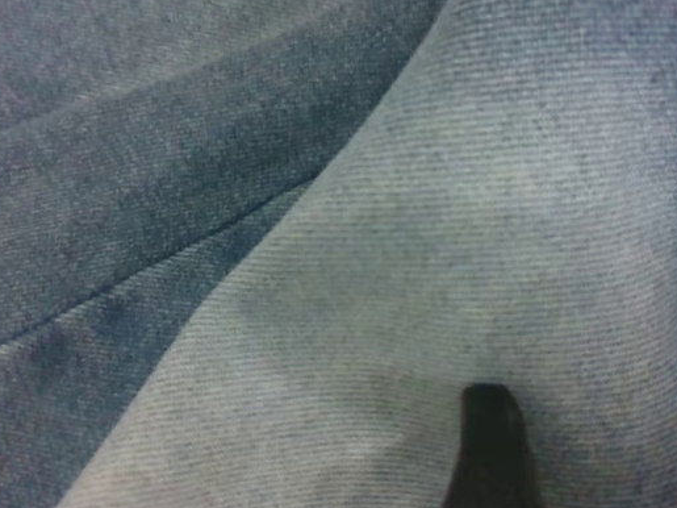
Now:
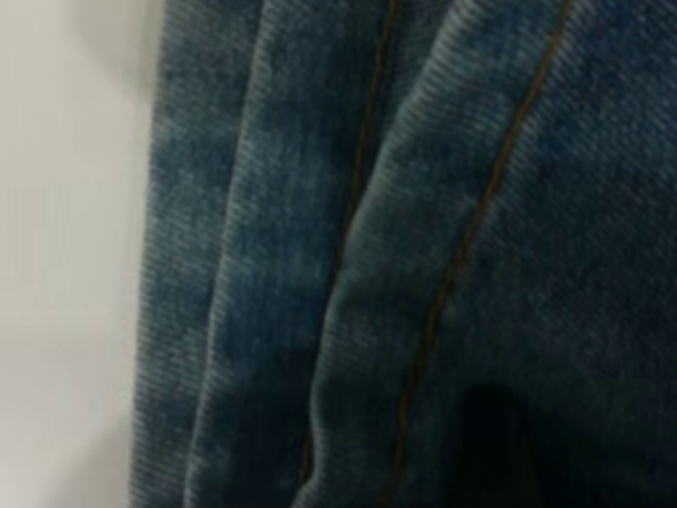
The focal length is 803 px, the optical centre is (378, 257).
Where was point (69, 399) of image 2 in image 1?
out of view
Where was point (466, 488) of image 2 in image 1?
on the gripper
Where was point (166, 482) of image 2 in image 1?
out of view
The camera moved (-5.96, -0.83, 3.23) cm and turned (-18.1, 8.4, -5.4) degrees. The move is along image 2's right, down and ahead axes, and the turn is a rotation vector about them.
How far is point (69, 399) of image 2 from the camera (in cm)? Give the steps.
In image 1: out of view, so can't triangulate
Estimated depth ~ 12.9 cm
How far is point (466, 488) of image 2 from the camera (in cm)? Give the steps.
In image 1: it moves with the camera, so can't triangulate
Estimated depth ~ 9.5 cm
